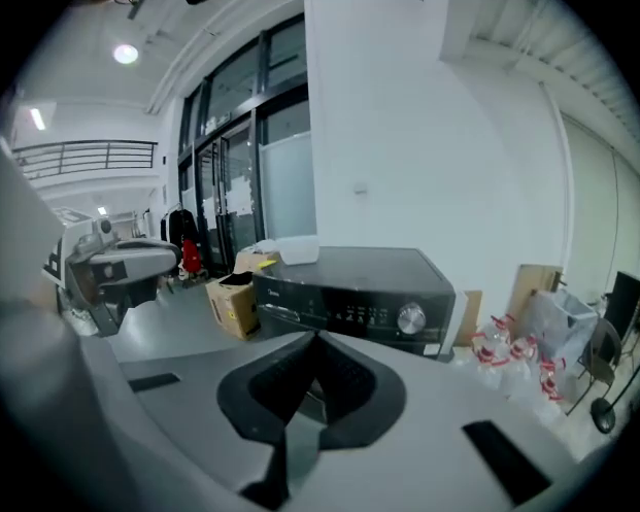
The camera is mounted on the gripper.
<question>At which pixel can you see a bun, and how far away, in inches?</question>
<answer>No bun in view, so I can't say.</answer>
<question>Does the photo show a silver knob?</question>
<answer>Yes</answer>
